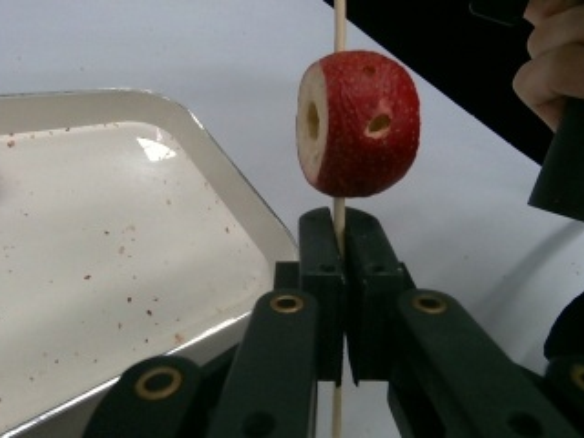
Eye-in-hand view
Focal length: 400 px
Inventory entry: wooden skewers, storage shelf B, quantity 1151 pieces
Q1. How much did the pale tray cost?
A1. The photo can't tell me what the tray cost.

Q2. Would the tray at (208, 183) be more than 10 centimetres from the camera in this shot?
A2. yes

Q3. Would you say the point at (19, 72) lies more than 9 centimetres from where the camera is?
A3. yes

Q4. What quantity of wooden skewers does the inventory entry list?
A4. 1151 pieces

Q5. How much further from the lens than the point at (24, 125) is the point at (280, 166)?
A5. The distance from the camera to the point at (280, 166) minus the distance to the point at (24, 125) comes out to 5.7 centimetres.

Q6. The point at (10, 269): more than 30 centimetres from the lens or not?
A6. no

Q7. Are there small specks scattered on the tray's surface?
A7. Yes, small reddish-brown specks are scattered across it.

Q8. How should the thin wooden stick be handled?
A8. Gently, without bending it.

